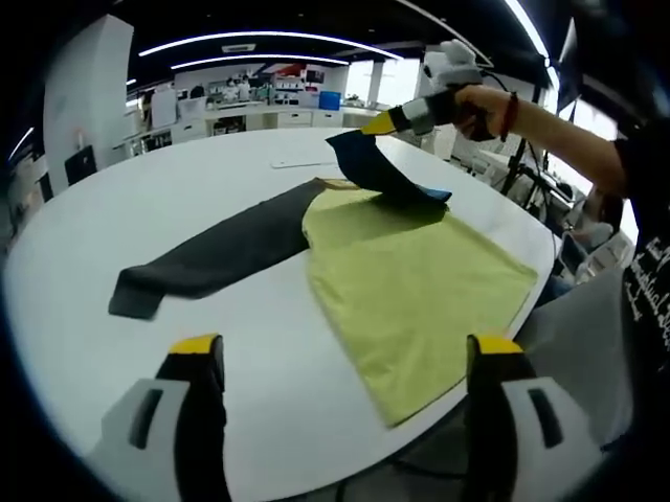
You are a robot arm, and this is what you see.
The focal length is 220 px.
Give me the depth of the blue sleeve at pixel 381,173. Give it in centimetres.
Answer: 35.0 cm.
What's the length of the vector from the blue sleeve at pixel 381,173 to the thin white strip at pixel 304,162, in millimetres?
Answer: 298 mm.
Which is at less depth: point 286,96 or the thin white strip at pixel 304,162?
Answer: The thin white strip at pixel 304,162.
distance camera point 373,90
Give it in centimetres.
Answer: 478.0 cm.
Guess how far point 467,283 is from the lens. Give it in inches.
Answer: 10.8 in.
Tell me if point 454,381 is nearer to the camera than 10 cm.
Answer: No.
